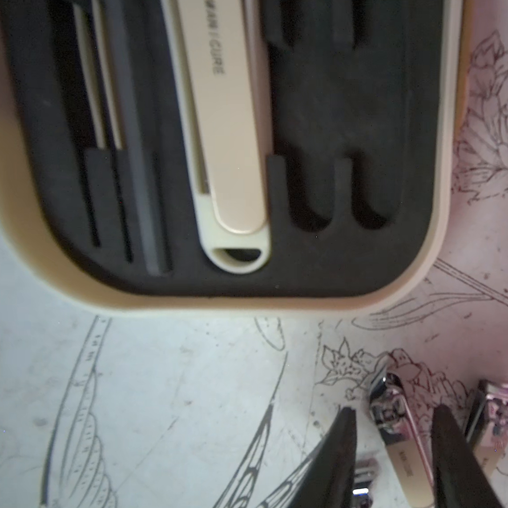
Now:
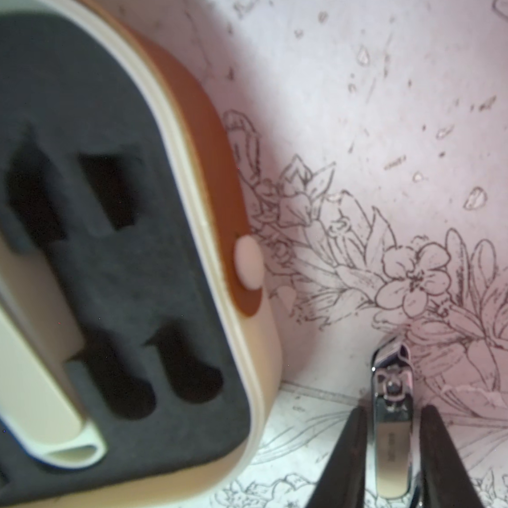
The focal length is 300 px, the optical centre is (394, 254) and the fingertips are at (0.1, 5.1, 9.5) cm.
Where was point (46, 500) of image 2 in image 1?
[198, 297]
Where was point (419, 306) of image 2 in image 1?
out of view
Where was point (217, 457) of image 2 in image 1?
[368, 291]
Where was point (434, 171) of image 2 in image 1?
out of view
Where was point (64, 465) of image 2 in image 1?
[223, 267]
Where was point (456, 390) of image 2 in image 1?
out of view
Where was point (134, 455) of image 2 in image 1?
[293, 270]
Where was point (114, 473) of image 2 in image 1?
[270, 284]
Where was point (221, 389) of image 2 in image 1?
[394, 222]
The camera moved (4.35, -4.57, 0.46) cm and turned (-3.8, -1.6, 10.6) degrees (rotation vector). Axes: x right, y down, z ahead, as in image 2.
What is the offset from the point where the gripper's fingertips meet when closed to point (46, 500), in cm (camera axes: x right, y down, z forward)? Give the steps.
Match in image 1: (198, 297)
Lens distortion: small
Corrected for the turn = (198, 297) rotated by (3.8, 1.6, -10.6) degrees = (221, 310)
Parallax in y = 310 - 500 = -190 px
Pixels from centre = 310 - 254 = 56 px
Depth = (focal length × move down - pixels from centre × move ahead) / parallax = (300 × (-4.57) - 56 × 0.46) / (-190) = (-1371 - 25.76) / (-190) = -1396.76 / (-190) = 7.4 cm
Right of the camera ≈ -8.6 cm
Down from the camera ≈ 5.7 cm
Offset = (right, down, depth) - fingertips = (-8.6, 5.7, 7.4) - (0.1, 5.1, 9.5) = (-8.7, 0.6, -2.1) cm
Between the fingers? no
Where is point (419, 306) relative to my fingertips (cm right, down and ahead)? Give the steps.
Match in image 1: out of view, so can't triangulate
Depth by eye ≈ 8.8 cm
Right of the camera = (x - centre x) × depth / focal length = (419 - 394) × 8.8 / 300 = 0.7 cm
Down from the camera = (y - centre y) × depth / focal length = (306 - 254) × 8.8 / 300 = 1.5 cm
Offset = (right, down, depth) - fingertips = (0.7, 1.5, 8.8) - (0.1, 5.1, 9.5) = (0.6, -3.6, -0.7) cm
Between the fingers? no
